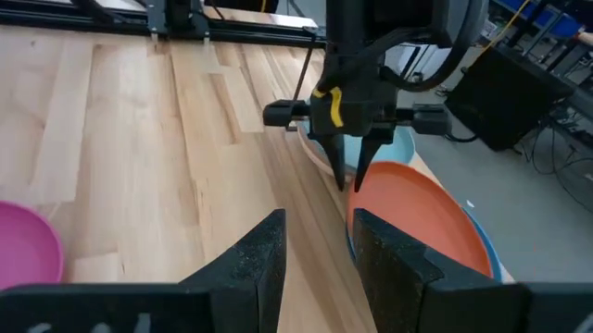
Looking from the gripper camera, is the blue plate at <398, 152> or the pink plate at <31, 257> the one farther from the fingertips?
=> the blue plate
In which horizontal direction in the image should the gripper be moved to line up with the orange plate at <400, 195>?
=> right
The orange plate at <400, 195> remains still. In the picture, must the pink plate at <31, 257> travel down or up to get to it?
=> up
